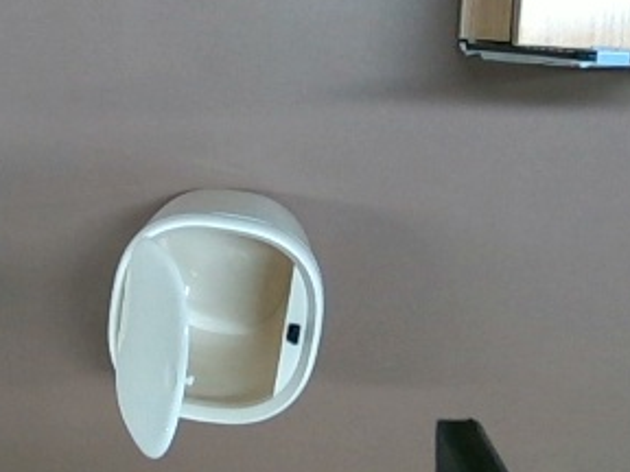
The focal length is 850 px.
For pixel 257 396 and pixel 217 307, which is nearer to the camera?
pixel 257 396

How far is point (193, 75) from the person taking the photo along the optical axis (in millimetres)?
631

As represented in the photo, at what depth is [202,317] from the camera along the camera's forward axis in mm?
648

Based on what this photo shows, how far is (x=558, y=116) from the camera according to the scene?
25.70 inches

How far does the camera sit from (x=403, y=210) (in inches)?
26.16

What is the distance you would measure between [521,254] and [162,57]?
317mm

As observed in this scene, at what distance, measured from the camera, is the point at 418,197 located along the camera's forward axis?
662 mm

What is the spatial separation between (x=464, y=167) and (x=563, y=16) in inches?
7.69

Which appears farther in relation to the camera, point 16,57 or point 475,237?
point 475,237

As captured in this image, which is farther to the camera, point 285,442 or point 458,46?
point 285,442

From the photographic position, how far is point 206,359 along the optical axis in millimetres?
617

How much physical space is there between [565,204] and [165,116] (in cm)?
31.6

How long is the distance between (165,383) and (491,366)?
318 millimetres

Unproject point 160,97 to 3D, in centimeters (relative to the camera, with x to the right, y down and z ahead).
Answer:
(-11.9, -10.7, 63.4)

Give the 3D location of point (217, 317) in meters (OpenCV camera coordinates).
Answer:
(-0.075, 0.061, 0.652)

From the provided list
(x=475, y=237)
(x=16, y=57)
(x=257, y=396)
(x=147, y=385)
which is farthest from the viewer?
(x=475, y=237)

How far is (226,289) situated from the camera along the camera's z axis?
0.648 meters

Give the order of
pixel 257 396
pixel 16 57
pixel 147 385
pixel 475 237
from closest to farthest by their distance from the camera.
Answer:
pixel 147 385
pixel 257 396
pixel 16 57
pixel 475 237

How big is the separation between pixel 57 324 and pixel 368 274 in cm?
25.0

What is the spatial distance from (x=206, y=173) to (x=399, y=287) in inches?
6.90

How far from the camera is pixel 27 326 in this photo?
67.2 cm

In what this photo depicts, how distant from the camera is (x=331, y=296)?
678 millimetres

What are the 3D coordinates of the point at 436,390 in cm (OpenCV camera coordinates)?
(9.5, 12.0, 70.1)
